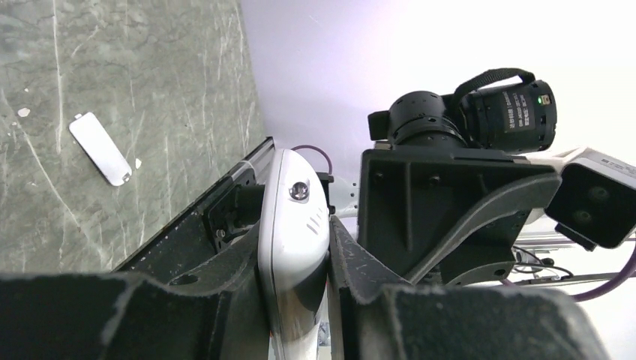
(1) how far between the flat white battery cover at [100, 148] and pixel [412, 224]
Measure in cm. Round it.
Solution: About 25 cm.
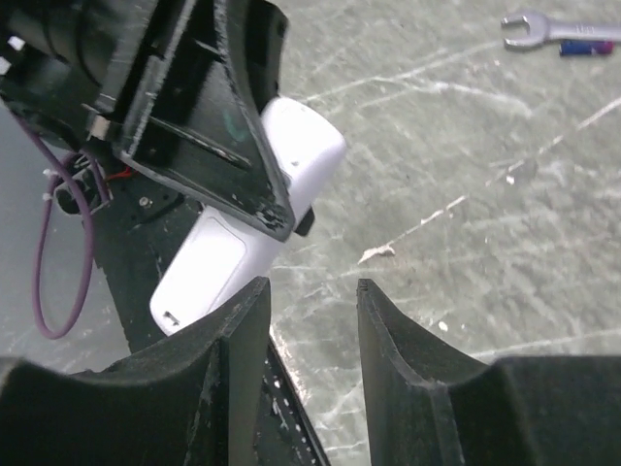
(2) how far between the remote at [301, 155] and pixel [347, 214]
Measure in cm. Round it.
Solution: About 21 cm.
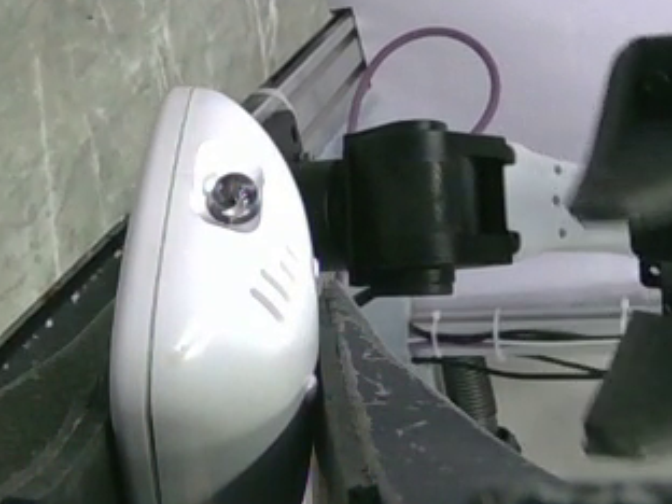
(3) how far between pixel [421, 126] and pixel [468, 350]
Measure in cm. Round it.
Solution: About 42 cm.
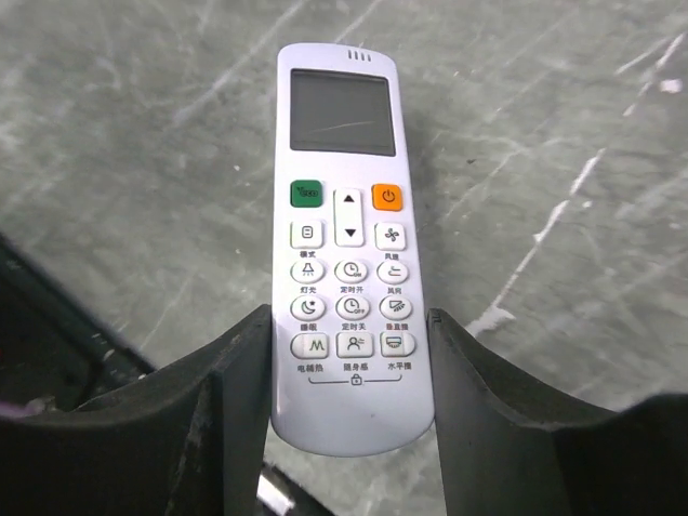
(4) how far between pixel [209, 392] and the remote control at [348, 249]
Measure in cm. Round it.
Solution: About 7 cm.
